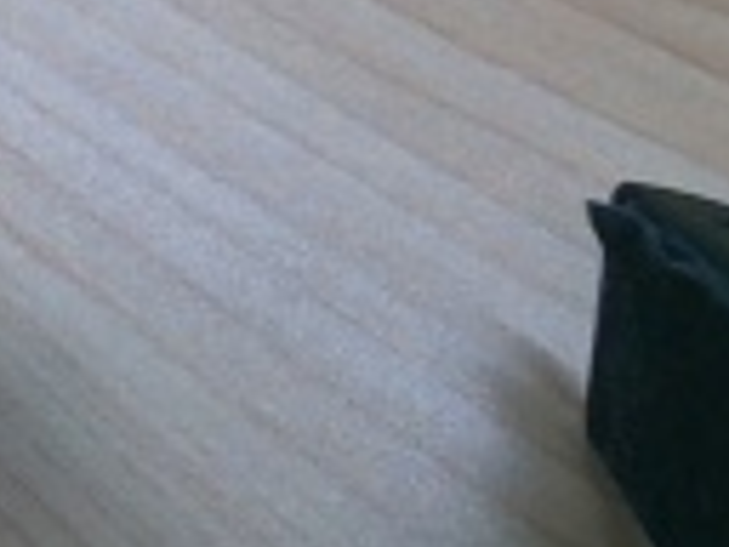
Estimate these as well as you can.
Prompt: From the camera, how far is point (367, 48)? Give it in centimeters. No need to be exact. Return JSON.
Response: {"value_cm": 13}

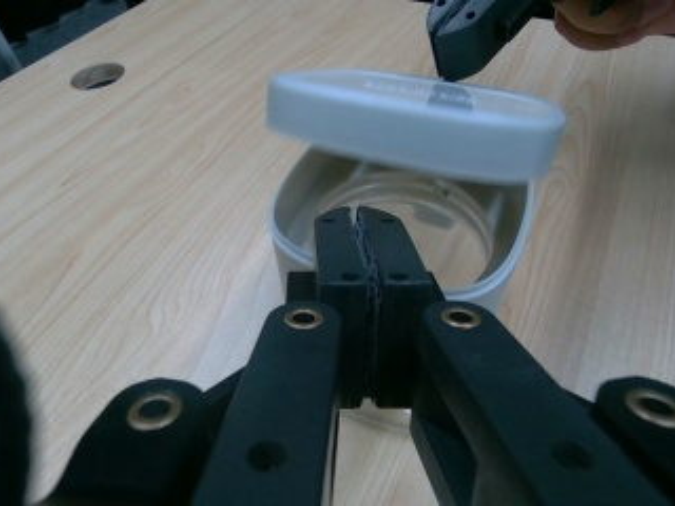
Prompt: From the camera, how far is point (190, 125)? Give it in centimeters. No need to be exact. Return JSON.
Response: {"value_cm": 35}

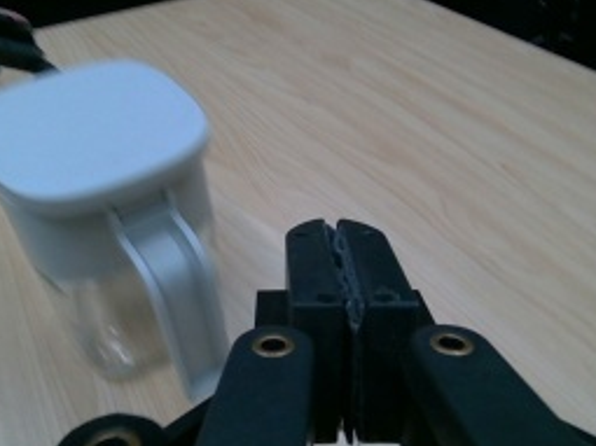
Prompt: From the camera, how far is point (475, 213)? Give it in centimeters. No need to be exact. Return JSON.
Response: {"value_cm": 32}

